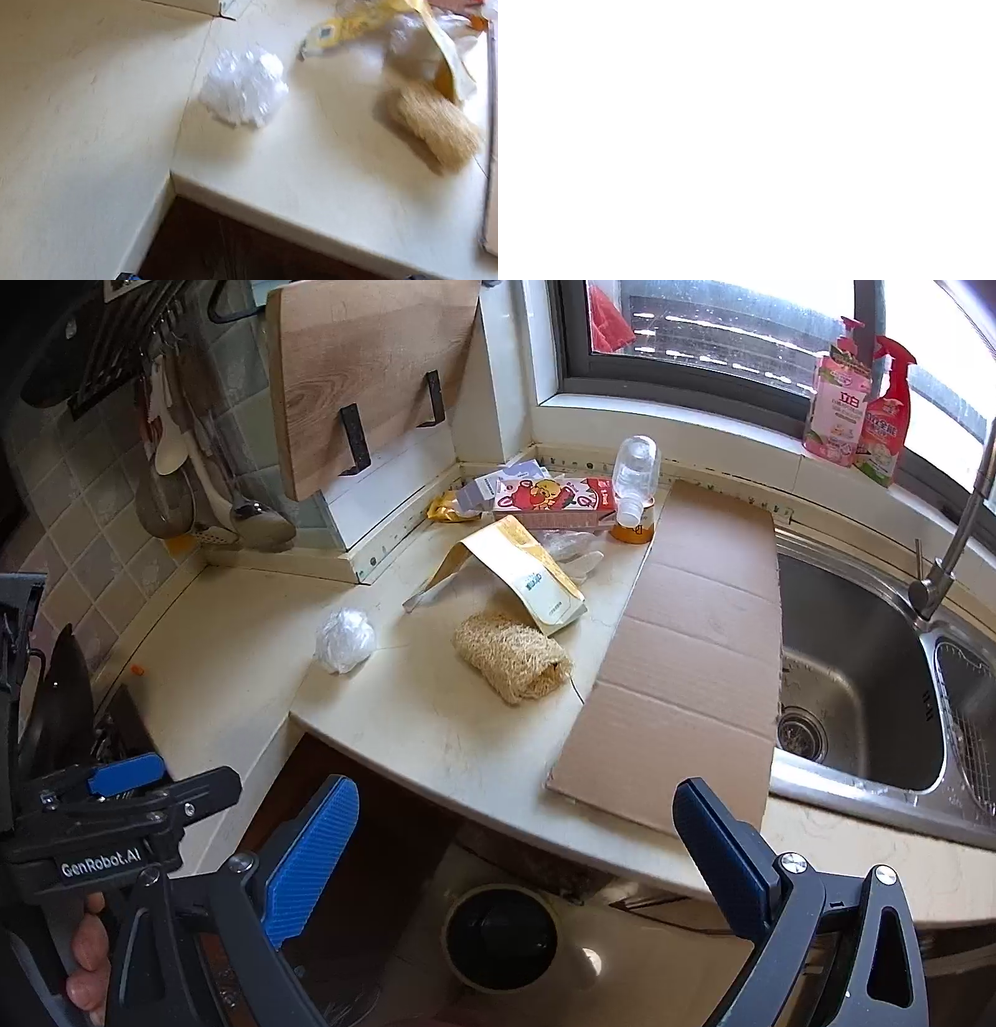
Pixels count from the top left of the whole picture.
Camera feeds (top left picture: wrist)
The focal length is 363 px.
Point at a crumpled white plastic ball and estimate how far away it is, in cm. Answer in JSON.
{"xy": [243, 86], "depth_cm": 31.3}
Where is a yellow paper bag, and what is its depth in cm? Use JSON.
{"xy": [371, 20], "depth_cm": 35.4}
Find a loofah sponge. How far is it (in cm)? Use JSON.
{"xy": [435, 127], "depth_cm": 32.7}
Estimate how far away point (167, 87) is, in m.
0.350
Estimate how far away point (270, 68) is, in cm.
30.9
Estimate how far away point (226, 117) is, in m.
0.328
